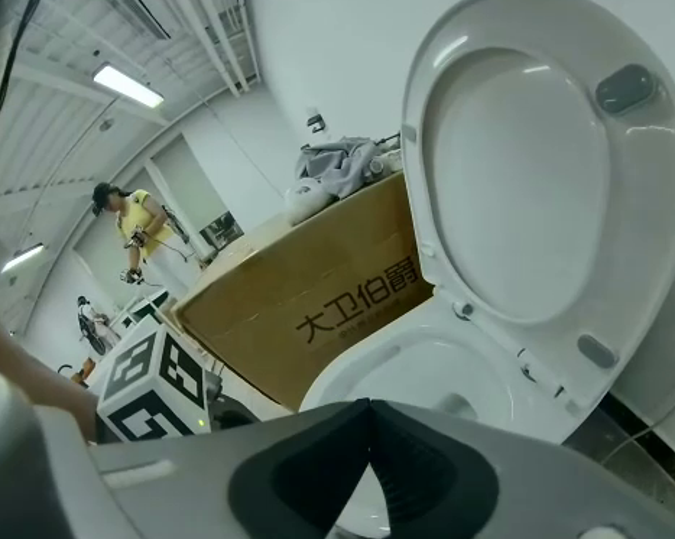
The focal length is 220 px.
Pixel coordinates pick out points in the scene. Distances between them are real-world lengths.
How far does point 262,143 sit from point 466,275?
11.604ft

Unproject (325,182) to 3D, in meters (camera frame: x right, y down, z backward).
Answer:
(-0.032, -0.221, -0.553)

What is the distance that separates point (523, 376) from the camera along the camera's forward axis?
0.719 feet

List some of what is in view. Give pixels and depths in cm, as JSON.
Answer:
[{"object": "bowl", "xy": [405, 364], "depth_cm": 43.8}]

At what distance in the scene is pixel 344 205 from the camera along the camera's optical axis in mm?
447

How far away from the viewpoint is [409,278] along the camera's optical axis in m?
0.54

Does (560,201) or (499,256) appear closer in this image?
(560,201)

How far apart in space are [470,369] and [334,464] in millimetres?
397

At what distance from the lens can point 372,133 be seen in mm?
878

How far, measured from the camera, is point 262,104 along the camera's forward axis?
9.247ft

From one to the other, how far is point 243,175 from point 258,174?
22.1 centimetres

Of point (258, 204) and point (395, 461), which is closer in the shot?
point (395, 461)

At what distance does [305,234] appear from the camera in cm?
45.3

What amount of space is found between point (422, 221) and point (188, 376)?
378 millimetres

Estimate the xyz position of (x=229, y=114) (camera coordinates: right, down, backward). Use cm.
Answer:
(-161.9, -226.3, -282.3)

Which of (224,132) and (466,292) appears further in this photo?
(224,132)

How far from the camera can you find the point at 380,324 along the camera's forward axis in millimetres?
567

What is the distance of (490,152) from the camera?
0.18m
